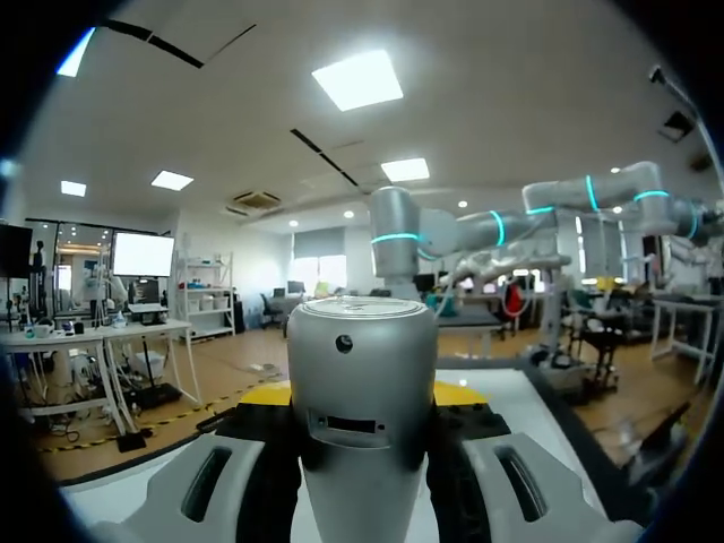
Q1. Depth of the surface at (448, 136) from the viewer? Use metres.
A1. 2.252 metres

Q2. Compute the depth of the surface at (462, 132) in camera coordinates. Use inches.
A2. 84.6 inches

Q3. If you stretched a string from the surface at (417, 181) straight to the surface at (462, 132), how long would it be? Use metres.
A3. 1.426 metres

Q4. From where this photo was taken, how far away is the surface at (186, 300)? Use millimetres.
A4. 3301 millimetres

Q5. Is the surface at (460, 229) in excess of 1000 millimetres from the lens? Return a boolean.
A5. False

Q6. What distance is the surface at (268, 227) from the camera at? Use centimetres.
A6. 530.9 centimetres

